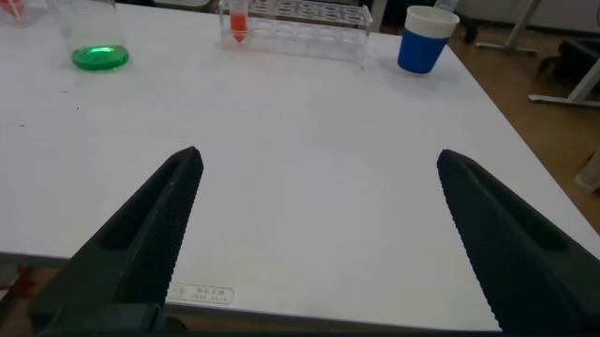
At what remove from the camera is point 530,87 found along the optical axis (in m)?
2.200

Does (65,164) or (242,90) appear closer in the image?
(65,164)

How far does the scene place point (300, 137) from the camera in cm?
35.7

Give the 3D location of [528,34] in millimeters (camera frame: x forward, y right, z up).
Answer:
(3085, 2304, 1351)

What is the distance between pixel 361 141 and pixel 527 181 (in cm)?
19.1

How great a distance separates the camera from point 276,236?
0.255m

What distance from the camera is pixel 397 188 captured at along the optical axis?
31.2cm

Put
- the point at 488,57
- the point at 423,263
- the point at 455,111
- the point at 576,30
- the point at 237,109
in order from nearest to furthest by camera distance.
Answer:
the point at 423,263
the point at 237,109
the point at 455,111
the point at 488,57
the point at 576,30

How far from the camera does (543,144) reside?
5.536ft

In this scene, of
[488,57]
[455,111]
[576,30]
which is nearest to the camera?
[455,111]

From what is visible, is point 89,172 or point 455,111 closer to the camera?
point 89,172

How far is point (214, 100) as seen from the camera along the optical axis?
15.64 inches

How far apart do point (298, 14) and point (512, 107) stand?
6.525ft

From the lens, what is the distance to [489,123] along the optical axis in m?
0.424

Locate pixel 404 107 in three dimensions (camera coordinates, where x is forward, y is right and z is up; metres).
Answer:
(0.431, 0.147, 0.085)

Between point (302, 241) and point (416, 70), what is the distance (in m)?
0.388

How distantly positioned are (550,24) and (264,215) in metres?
4.158

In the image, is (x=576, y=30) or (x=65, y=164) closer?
(x=65, y=164)

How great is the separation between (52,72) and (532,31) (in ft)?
13.339

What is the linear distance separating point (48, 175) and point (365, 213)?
294mm

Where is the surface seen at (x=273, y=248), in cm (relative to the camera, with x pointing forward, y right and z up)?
(24.6, -2.1, -6.5)

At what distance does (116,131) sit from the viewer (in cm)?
33.2

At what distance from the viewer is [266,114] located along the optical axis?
1.263 ft
